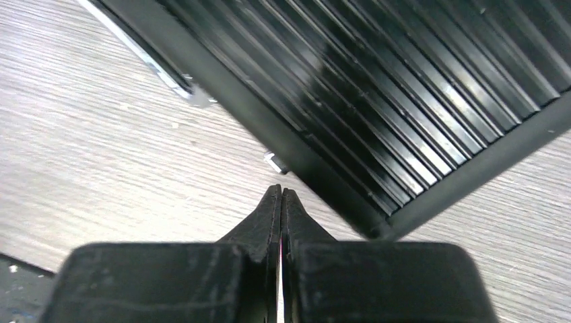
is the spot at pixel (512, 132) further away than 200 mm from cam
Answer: No
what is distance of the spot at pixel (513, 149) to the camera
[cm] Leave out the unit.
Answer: 8.4
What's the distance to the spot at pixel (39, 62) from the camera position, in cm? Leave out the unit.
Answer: 17.7
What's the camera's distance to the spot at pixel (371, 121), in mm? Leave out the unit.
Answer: 90
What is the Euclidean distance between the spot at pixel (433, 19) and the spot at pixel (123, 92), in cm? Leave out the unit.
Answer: 16.8
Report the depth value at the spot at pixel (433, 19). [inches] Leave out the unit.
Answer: 3.1
